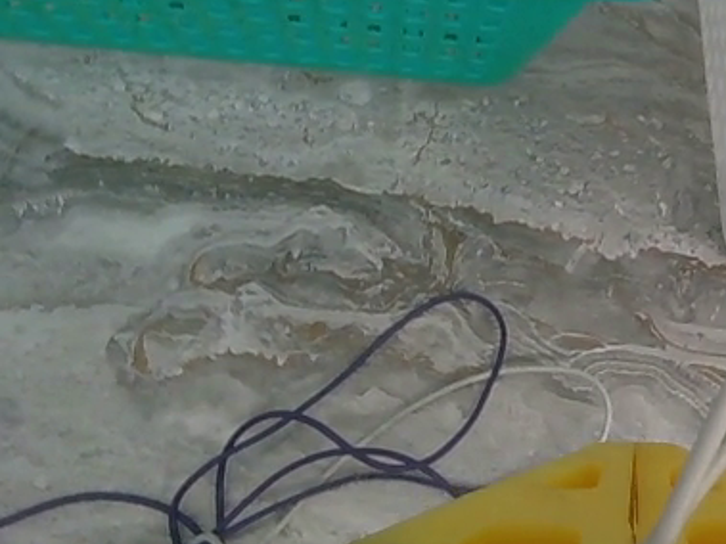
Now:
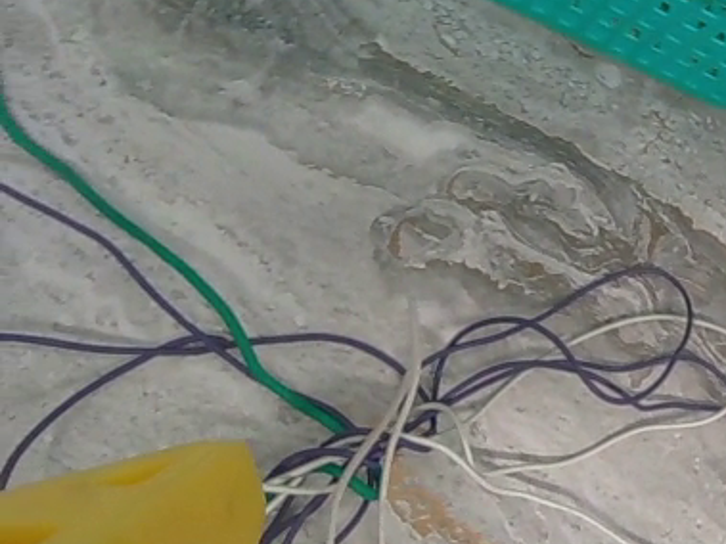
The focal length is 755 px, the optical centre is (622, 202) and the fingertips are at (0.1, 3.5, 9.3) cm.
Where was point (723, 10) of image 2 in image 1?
out of view
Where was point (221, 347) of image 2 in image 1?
out of view
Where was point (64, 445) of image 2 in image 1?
out of view
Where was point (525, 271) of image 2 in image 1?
[306, 335]
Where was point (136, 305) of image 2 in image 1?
out of view
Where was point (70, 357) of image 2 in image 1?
out of view
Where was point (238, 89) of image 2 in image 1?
out of view
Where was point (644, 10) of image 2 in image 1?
[322, 16]
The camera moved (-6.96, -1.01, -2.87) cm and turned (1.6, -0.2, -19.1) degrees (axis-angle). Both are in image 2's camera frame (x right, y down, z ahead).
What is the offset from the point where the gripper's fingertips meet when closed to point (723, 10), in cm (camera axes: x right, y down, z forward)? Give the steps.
Match in image 1: out of view, so can't triangulate
Estimated depth ≈ 22.1 cm
Right of the camera = (x − centre x) × depth ÷ focal length = (723 − 622) × 22.1 ÷ 755 = 3.0 cm
Down from the camera = (y − centre y) × depth ÷ focal length = (10 − 202) × 22.1 ÷ 755 = -5.6 cm
From the fingertips = (right, down, depth) − fingertips = (3.0, -5.6, 22.1) − (0.1, 3.5, 9.3) = (2.9, -9.1, 12.8) cm
If I closed now, would that point be between the fingertips? no
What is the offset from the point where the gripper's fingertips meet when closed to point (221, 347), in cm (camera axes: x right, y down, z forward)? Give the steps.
Match in image 1: out of view, so can't triangulate
Estimated depth ≈ 20.0 cm
Right of the camera = (x − centre x) × depth ÷ focal length = (221 − 622) × 20.0 ÷ 755 = -10.6 cm
Down from the camera = (y − centre y) × depth ÷ focal length = (347 − 202) × 20.0 ÷ 755 = 3.8 cm
From the fingertips = (right, down, depth) − fingertips = (-10.6, 3.8, 20.0) − (0.1, 3.5, 9.3) = (-10.7, 0.3, 10.7) cm
If I closed now, would that point be between the fingertips? no
